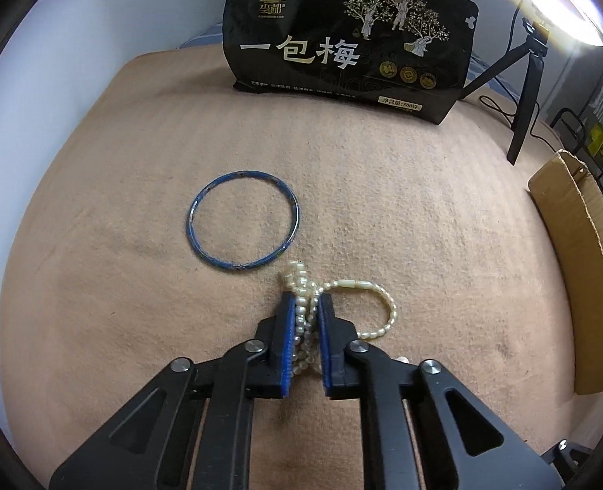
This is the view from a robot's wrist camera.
Quick check: how far is pixel (150, 251) from pixel (368, 97) in mm? Tell me briefly.
Best guess: 225 millimetres.
Is pixel (150, 251) nearer the camera than pixel (368, 97), or is it the reverse? Tell me briefly.
Going with pixel (150, 251).
what depth is pixel (324, 162) at
Answer in mm. Tell me briefly.
About 163 millimetres from the camera.
How far from the camera would you say pixel (346, 77) is in mm? Tell me briefly.
Close to 180 millimetres.
How much distance separates the camera from pixel (328, 399) in mm? Tell me briefly.
It's about 99 millimetres away.
